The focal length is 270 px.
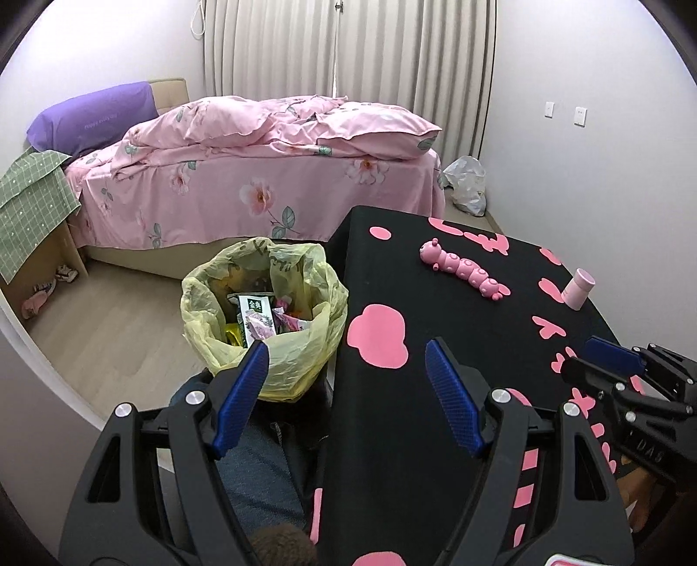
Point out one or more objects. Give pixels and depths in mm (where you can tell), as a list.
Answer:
- yellow trash bag (265, 304): 435 mm
- pink caterpillar toy (464, 270): 371 mm
- small pink cup (576, 287)
- green checked cloth (30, 205)
- white plastic bag (466, 183): 1778 mm

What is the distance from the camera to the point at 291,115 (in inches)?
29.85

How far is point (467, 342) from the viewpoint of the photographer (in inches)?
11.13

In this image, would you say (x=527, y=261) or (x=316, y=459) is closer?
(x=316, y=459)

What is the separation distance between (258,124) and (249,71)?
2155 mm

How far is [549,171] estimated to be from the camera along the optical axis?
3.293ft

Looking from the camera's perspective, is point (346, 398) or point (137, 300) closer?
point (346, 398)

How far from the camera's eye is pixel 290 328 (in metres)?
0.400

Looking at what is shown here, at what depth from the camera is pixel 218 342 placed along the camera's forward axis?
26.2 centimetres

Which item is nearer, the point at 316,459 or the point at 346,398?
the point at 346,398

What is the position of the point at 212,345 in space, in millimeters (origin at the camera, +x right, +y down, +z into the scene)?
(-141, 72, 253)

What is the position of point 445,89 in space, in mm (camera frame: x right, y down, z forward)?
(857, -1616, 1765)

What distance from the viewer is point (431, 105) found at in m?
1.886

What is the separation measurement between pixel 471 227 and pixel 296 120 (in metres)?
0.568

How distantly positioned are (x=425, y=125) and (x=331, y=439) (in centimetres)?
62.2

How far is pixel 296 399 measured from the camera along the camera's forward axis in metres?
0.252

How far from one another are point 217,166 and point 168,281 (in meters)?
0.679

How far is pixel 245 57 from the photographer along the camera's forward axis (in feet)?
5.783
